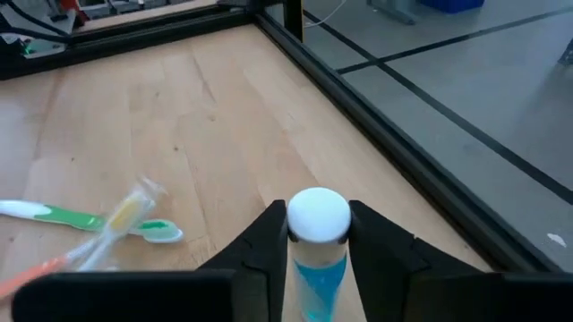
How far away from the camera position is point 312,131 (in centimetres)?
28.7

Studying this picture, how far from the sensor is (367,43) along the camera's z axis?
2.29m

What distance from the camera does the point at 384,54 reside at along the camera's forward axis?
7.049ft

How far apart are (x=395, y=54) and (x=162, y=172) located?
224.2 centimetres

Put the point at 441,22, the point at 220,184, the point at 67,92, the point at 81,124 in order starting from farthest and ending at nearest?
1. the point at 441,22
2. the point at 67,92
3. the point at 81,124
4. the point at 220,184

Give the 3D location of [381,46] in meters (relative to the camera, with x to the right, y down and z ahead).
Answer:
(0.728, -0.905, 2.240)

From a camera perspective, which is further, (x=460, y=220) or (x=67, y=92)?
(x=67, y=92)

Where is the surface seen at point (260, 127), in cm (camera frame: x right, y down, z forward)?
(-2.7, -3.6, 29.6)

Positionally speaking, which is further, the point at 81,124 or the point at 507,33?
the point at 507,33

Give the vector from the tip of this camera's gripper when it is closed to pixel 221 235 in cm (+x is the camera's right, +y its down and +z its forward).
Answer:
(-5.9, 3.5, 10.3)

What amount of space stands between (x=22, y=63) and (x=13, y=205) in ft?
0.90

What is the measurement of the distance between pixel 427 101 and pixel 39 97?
1.80 meters

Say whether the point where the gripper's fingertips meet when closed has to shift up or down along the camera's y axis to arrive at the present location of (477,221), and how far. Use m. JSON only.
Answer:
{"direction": "down", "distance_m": 0.020}

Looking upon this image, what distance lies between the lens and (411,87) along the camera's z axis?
1.83 metres

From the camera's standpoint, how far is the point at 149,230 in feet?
0.65

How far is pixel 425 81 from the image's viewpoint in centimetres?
186.4

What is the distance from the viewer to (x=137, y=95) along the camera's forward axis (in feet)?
1.16

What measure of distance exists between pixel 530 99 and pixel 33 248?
221.7 centimetres

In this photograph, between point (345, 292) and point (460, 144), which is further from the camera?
point (460, 144)

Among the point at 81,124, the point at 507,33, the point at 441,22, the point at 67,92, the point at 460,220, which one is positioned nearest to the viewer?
the point at 460,220

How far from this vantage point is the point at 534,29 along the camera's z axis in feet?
7.52

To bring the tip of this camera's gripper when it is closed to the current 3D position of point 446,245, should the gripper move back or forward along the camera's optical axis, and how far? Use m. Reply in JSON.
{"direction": "forward", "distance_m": 0.086}

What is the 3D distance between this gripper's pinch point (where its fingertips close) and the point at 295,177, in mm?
137

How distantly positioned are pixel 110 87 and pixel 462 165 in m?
1.46

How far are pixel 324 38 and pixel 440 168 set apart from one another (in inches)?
95.78

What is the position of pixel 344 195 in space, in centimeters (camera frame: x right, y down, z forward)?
(4.5, 2.6, 23.0)

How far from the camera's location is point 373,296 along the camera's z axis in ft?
0.25
